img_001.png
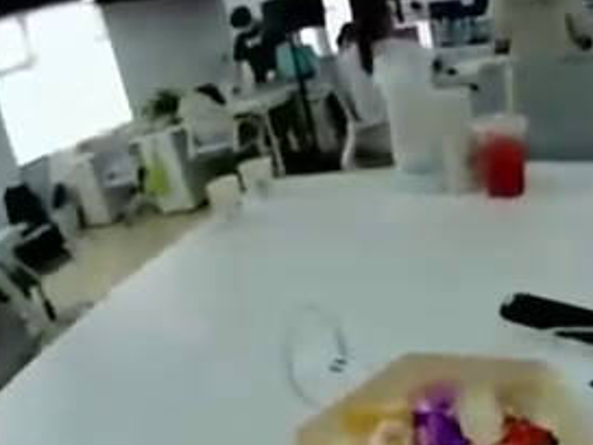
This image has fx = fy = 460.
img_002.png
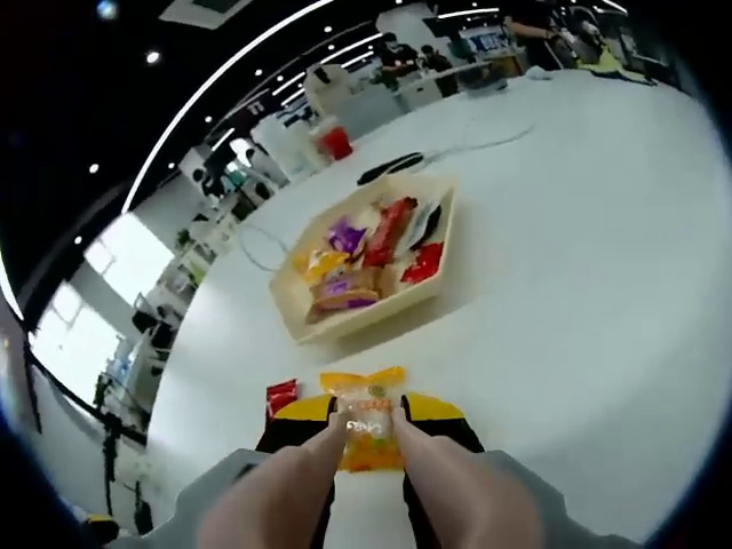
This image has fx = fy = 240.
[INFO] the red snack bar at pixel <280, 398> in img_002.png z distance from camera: 17.2cm
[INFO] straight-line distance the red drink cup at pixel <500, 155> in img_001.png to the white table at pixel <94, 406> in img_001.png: 65.2cm
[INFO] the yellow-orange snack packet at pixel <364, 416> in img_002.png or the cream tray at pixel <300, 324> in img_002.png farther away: the cream tray
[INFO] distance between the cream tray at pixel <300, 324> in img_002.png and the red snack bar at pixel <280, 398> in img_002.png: 6.8cm
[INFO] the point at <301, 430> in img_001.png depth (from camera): 30.8cm
